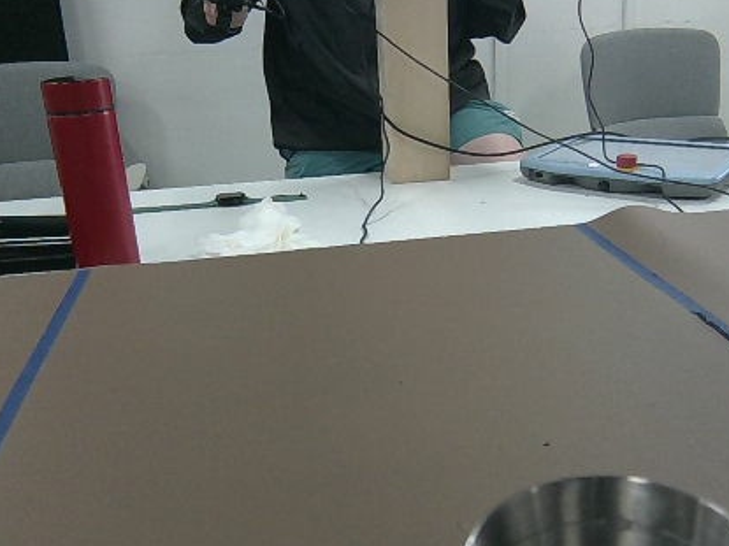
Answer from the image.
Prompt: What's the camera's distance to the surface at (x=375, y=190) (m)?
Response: That's 1.26 meters.

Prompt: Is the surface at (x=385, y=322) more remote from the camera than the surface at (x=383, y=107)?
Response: no

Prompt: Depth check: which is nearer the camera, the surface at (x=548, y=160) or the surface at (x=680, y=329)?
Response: It's the surface at (x=680, y=329).

